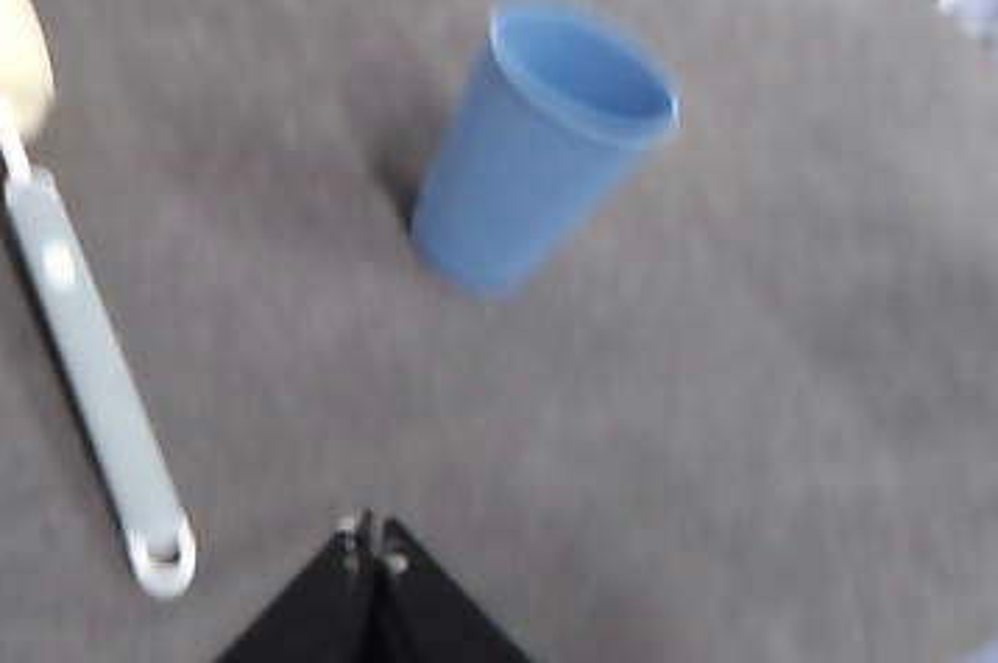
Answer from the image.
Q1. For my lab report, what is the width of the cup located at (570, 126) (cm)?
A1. 7.1

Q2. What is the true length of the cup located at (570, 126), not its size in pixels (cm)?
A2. 12.5

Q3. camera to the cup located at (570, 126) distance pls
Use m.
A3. 0.473

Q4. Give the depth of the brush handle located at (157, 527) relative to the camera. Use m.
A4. 0.394

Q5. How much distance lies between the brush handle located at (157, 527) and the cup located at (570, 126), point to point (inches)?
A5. 8.3

